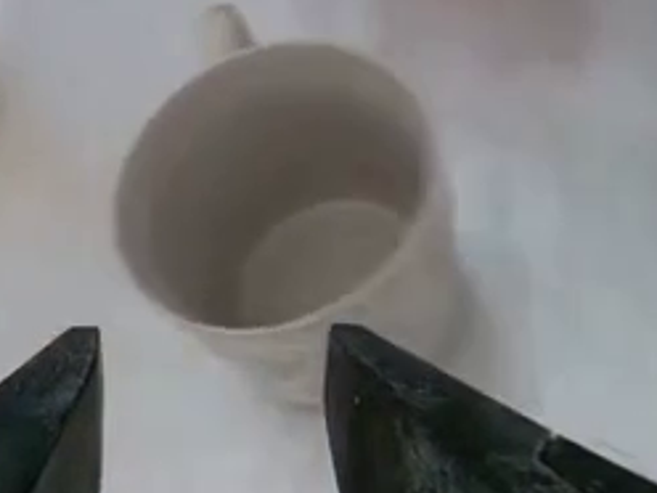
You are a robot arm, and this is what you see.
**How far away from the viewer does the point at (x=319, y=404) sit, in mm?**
307 millimetres.

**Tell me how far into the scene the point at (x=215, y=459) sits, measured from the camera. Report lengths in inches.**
12.5 inches.

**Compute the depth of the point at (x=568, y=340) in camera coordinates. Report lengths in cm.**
30.7 centimetres.

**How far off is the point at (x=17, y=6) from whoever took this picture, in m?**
0.475 metres.

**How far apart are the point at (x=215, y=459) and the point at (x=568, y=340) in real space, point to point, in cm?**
12.9 centimetres.

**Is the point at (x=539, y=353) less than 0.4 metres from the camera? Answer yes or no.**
Yes.

